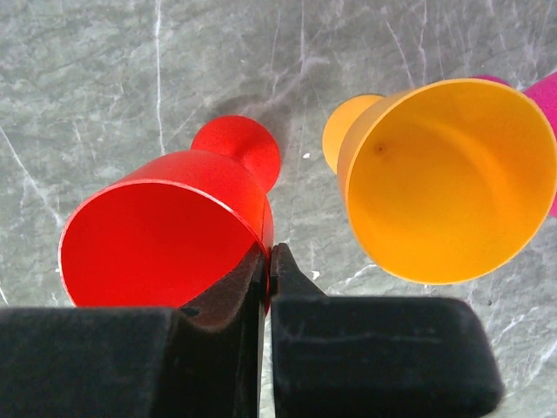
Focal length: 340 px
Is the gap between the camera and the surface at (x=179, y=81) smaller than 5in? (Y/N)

N

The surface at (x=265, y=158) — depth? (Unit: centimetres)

27.5cm

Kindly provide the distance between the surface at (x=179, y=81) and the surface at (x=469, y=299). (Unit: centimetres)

33.6cm

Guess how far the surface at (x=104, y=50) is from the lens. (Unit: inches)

10.9in

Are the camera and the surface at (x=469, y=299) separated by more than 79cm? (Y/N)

N

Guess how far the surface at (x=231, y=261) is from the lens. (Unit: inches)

7.5in

